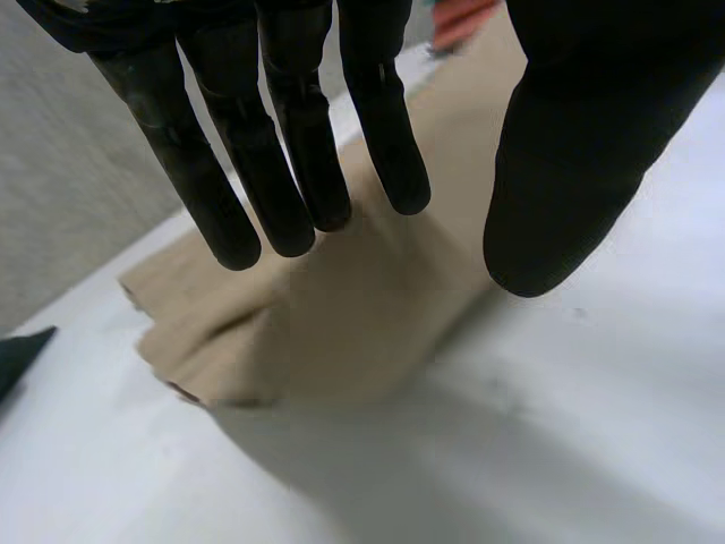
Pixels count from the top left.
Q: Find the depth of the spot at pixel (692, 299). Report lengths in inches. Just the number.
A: 7.8
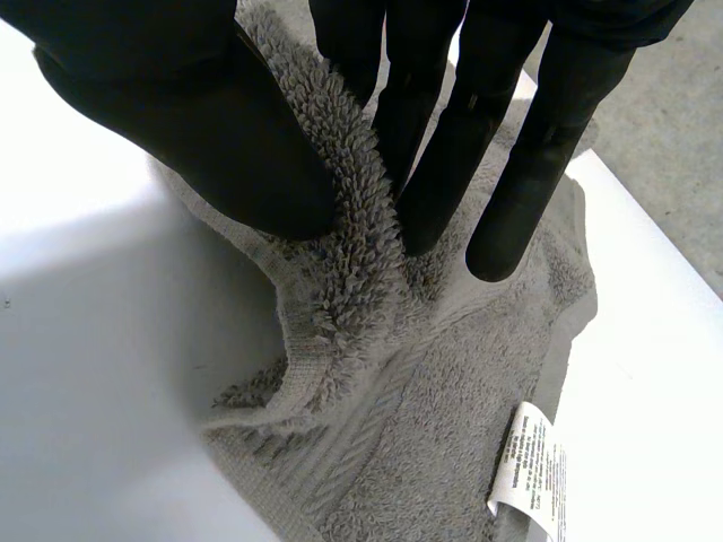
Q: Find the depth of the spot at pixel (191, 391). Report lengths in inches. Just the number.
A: 5.0
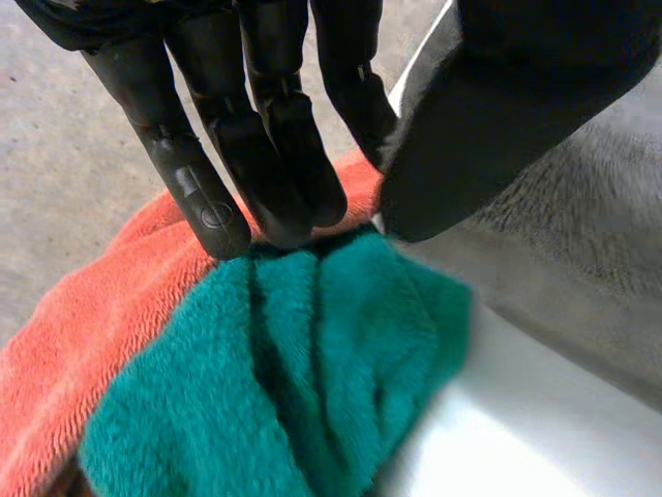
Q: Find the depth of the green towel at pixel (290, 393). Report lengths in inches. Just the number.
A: 6.4
